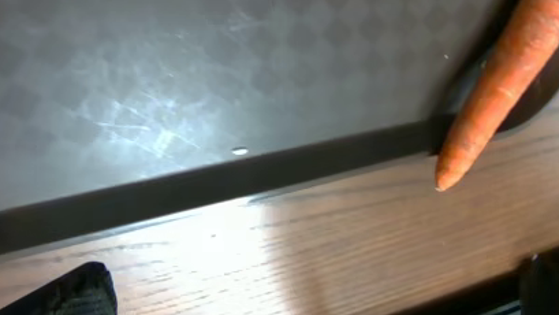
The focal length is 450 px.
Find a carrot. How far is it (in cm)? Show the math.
Pixel: (552, 2)
Edges: (489, 58), (531, 82)
Size in pixels = sqrt((531 - 489)^2 + (82 - 58)^2) = 48 px
Actual size ≈ 2.3 cm
Depth = focal length * actual size / size in pixels = 450 * 2.3 / 48 = 21.6 cm
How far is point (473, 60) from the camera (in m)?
0.24
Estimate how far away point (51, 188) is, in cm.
18.8
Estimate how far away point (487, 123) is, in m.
0.22
